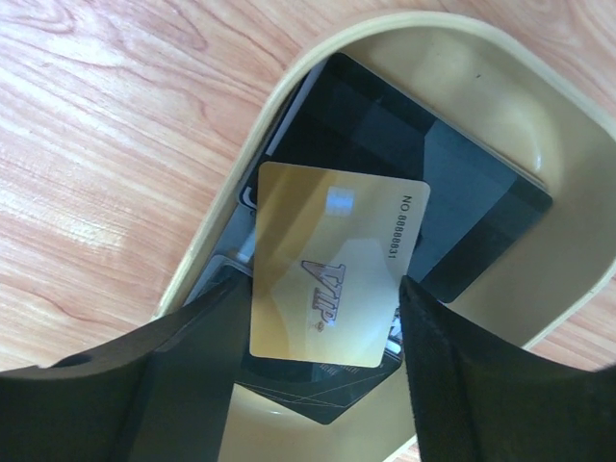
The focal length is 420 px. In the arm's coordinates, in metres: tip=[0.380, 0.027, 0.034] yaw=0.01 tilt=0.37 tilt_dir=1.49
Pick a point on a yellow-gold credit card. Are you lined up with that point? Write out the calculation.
Yellow-gold credit card: at (338, 217)
Going straight down, the gripper lands at: (319, 283)
Gap right in the image ≈ 0.006 m
Gap up in the image ≈ 0.028 m
Image right, in the arm's axes = (cos(yaw), sin(yaw)) = (cos(0.01), sin(0.01)) = (1.000, 0.010)
Image up, in the arm's axes = (-sin(yaw), cos(yaw)) = (-0.010, 1.000)
Move = gap right × image right + gap up × image up = 0.006 × (1.000, 0.010) + 0.028 × (-0.010, 1.000) = (0.006, 0.028) m
Goal = tip + move = (0.380, 0.027) + (0.006, 0.028) = (0.386, 0.055) m
Length of the move = √(0.006² + 0.028²) = 0.029 m
Lined up (within 0.02 m)? 0.029 ≥ 0.02, so no
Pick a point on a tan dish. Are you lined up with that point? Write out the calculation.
Tan dish: at (446, 57)
Going straight down, the gripper lands at: (319, 283)
Gap right in the image ≈ 0.038 m
Gap up in the image ≈ 0.075 m
Image right, in the arm's axes = (cos(yaw), sin(yaw)) = (cos(0.01), sin(0.01)) = (1.000, 0.010)
Image up, in the arm's axes = (-sin(yaw), cos(yaw)) = (-0.010, 1.000)
Move = gap right × image right + gap up × image up = 0.038 × (1.000, 0.010) + 0.075 × (-0.010, 1.000) = (0.037, 0.075) m
Goal = tip + move = (0.380, 0.027) + (0.037, 0.075) = (0.417, 0.102) m
Length of the move = √(0.037² + 0.075²) = 0.084 m
Lined up (within 0.02 m)? 0.084 ≥ 0.02, so no
